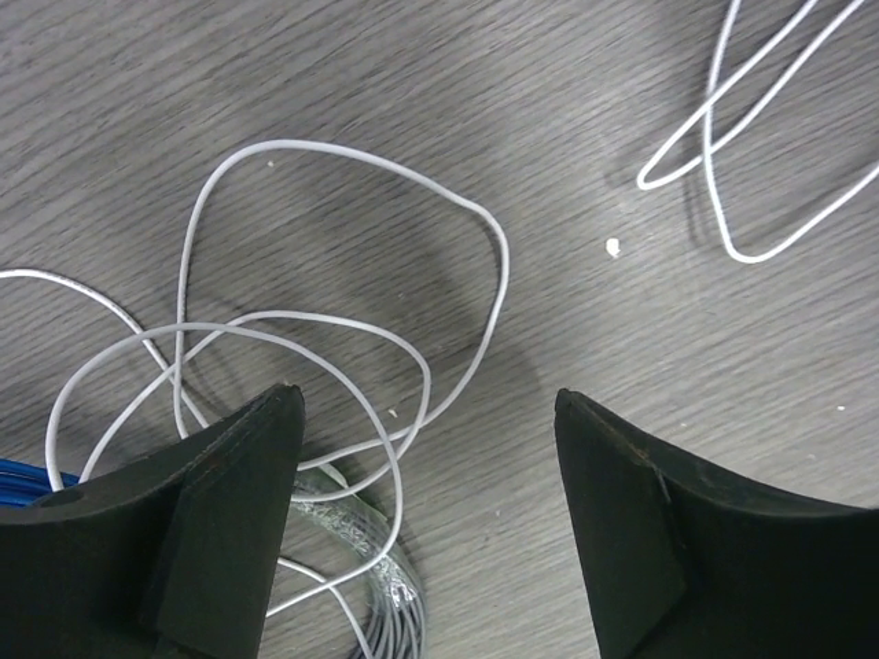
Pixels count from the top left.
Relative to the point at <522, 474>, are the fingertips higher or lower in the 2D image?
higher

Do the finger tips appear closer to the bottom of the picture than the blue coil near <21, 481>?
no

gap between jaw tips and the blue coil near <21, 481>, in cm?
10.8 centimetres

